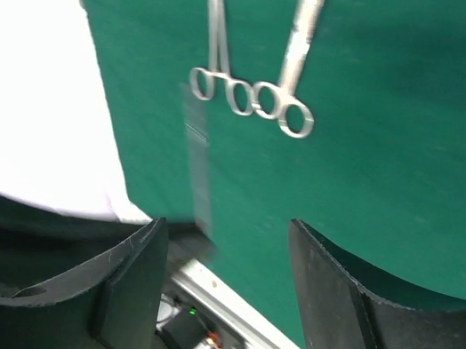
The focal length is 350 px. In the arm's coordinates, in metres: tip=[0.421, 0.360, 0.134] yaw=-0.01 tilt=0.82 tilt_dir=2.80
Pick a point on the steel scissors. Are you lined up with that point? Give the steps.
Steel scissors: pixel (217, 12)
Spot straight below the gripper: (362, 135)
Offset right in the image ≈ -0.124 m
Offset up in the image ≈ 0.055 m
Image right, in the arm's axes = (cos(yaw), sin(yaw)) = (cos(-0.01), sin(-0.01)) = (1.000, -0.010)
Image up, in the arm's axes = (-sin(yaw), cos(yaw)) = (0.010, 1.000)
Move = offset right × image right + offset up × image up = -0.124 × (1.000, -0.010) + 0.055 × (0.010, 1.000) = (-0.123, 0.056) m
Target = tip + move = (0.421, 0.360) + (-0.123, 0.056) = (0.298, 0.416) m
Length of the move = √((-0.123)² + 0.056²) = 0.135 m
Lined up (within 0.02 m)? 0.135 ≥ 0.02, so no
